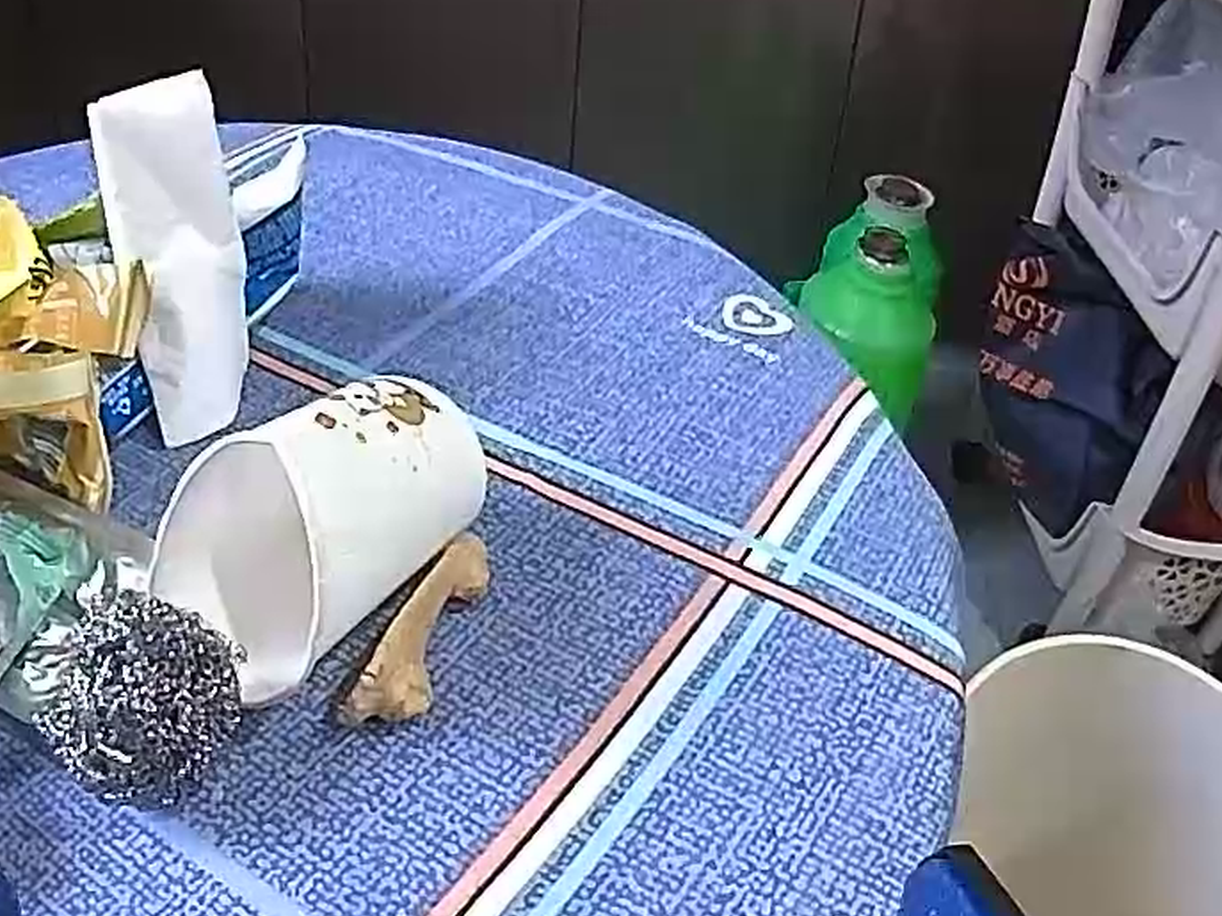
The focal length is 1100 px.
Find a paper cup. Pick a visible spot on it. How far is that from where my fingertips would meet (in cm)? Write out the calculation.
Where the fingertips would meet: at (476, 872), depth ≈ 12.9 cm
Paper cup: at (285, 536), depth ≈ 25.4 cm
Ahead = object depth - fingertip depth = 25.4 - 12.9 = 12.5 cm
Right of the fingertips ≈ -4.4 cm
Down from the fingertips ≈ -4.5 cm
Total distance = √(ahead² + right² + down²) = √(12.5² + (-4.4)² + (-4.5)²) = 14.0 cm
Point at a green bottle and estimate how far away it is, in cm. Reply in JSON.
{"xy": [868, 303], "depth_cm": 90.7}
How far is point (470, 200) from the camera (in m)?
0.479
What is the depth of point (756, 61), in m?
1.092
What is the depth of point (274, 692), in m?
0.264
